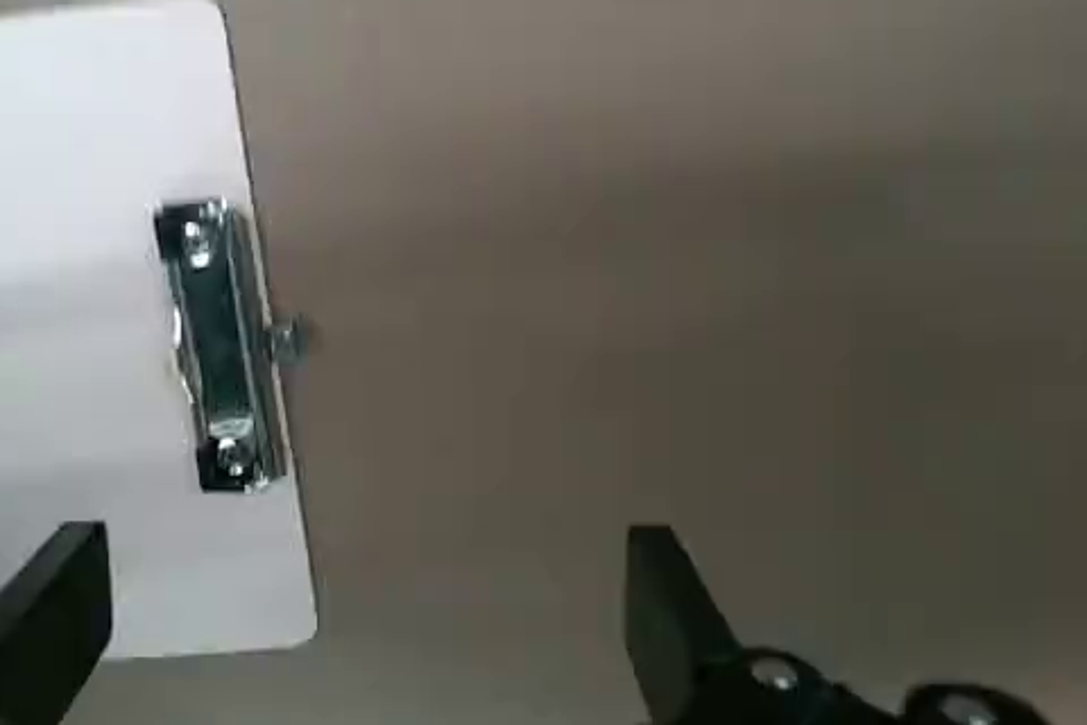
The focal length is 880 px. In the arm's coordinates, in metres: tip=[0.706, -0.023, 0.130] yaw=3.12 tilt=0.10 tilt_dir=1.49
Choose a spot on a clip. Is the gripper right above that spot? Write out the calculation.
Clip: at (218, 345)
Going straight down, the gripper lands at: (403, 321)
Error right in the image: about -0.058 m
Error up in the image: about -0.006 m
Image right, in the arm's axes = (cos(yaw), sin(yaw)) = (cos(3.12), sin(3.12)) = (-1.000, 0.022)
Image up, in the arm's axes = (-sin(yaw), cos(yaw)) = (-0.022, -1.000)
Move = error right * image right + error up * image up = -0.058 * (-1.000, 0.022) + (-0.006) * (-0.022, -1.000) = (0.058, 0.005) m
New position = tip + move = (0.706, -0.023) + (0.058, 0.005) = (0.764, -0.018) m
Distance to move = sqrt(0.058^2 + 0.005^2) = 0.058 m
Lined up (within 0.02 m)? 0.058 >= 0.02, so no
